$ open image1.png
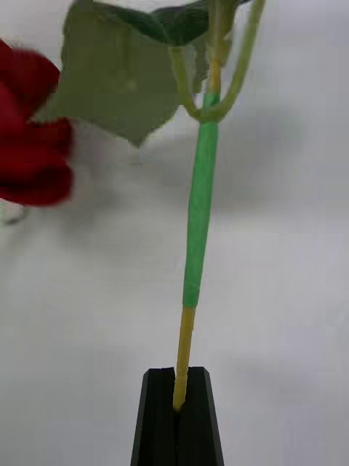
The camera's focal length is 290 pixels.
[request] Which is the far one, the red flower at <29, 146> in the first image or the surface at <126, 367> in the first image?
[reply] The surface at <126, 367> in the first image
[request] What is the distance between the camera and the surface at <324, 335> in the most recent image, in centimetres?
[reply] Approximately 16.5 centimeters
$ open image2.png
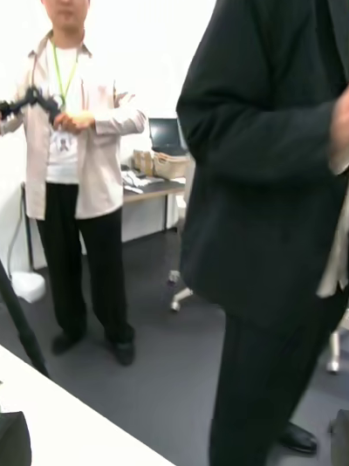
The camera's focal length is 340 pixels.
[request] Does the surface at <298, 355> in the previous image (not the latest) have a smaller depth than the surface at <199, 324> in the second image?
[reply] Yep
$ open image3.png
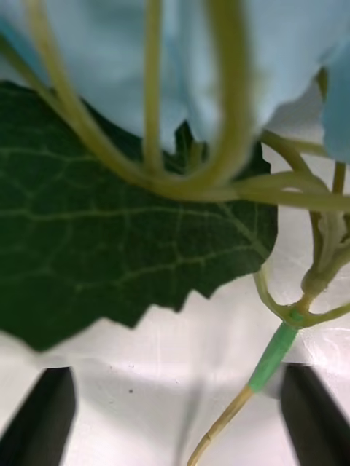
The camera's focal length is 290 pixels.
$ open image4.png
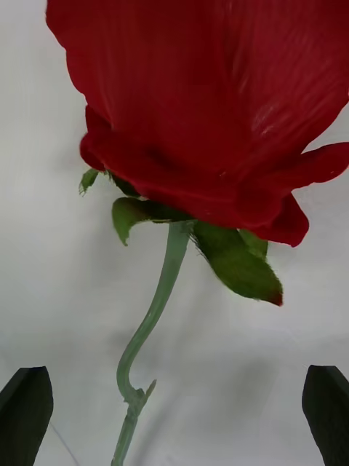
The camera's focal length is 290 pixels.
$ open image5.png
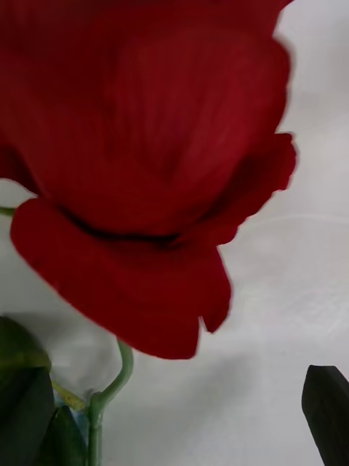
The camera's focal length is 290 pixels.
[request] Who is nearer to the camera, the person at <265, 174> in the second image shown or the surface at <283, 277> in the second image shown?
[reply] The person at <265, 174> in the second image shown
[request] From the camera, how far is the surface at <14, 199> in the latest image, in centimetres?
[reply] Approximately 10.1 centimeters
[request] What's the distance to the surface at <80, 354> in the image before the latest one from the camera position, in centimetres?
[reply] Approximately 14.3 centimeters
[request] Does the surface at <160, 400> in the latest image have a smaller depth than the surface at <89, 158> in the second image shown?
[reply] Yep
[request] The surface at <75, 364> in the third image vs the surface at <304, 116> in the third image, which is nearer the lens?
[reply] The surface at <304, 116> in the third image
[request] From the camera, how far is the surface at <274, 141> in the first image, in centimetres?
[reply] Approximately 16.0 centimeters
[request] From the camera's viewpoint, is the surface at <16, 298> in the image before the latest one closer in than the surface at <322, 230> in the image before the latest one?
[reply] Nope
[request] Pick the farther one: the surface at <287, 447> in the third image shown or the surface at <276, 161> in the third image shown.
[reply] The surface at <287, 447> in the third image shown
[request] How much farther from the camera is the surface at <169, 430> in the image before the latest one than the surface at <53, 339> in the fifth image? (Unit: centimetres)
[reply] 3.2 centimeters
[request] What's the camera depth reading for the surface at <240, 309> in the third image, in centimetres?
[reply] Approximately 9.3 centimeters
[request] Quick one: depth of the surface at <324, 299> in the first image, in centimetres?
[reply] Approximately 16.3 centimeters
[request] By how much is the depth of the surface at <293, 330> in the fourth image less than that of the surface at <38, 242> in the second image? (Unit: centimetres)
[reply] 245.4 centimeters
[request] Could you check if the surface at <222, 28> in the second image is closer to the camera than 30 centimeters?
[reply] Nope
